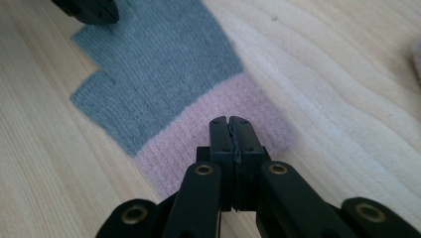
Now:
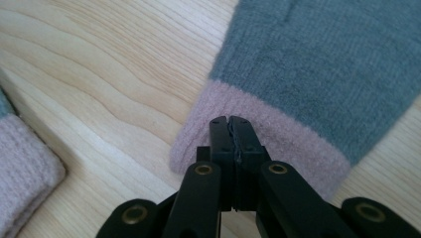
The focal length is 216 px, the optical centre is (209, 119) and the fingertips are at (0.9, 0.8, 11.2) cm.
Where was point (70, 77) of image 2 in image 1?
[296, 50]
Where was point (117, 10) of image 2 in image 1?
out of view
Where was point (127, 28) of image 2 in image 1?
[365, 14]
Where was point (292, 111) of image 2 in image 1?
out of view
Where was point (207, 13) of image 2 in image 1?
out of view
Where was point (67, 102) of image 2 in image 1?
[290, 74]
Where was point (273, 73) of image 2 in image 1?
out of view
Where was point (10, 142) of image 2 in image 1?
[253, 97]
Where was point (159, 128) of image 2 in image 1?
[395, 122]
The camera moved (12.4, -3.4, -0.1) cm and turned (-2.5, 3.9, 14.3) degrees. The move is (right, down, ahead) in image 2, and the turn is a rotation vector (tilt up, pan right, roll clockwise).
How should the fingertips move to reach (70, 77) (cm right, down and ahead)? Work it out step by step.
Same point in image 1: (296, 50)
Lens distortion: small
Corrected for the turn = (296, 50) rotated by (2.5, -3.9, -14.3) degrees = (260, 24)
Disparity in x = 260 − 70 = 190 px
Pixels from centre = 260 − 209 = 51 px
Depth = (focal length × move right − pixels from centre × move ahead) ÷ disparity = (216 × 12.4 − 51 × (-0.1)) ÷ 190 = (2678.4 − (-5.1)) ÷ 190 = 2683.5 ÷ 190 = 14.1 cm
Right of the camera ≈ -9.2 cm
Down from the camera ≈ -2.8 cm
Offset = (right, down, depth) − fingertips = (-9.2, -2.8, 14.1) − (0.9, 0.8, 11.2) = (-10.1, -3.6, 2.9) cm
Between the fingers? no
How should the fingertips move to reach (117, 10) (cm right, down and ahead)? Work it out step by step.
Same point in image 1: out of view, so can't triangulate
Depth ≈ 14.3 cm
Right of the camera = (x − centre x) × depth ÷ focal length = (117 − 209) × 14.3 ÷ 216 = -6.1 cm
Down from the camera = (y − centre y) × depth ÷ focal length = (10 − 119) × 14.3 ÷ 216 = -7.2 cm
Offset = (right, down, depth) − fingertips = (-6.1, -7.2, 14.3) − (0.9, 0.8, 11.2) = (-7.0, -8.0, 3.1) cm
Between the fingers? no
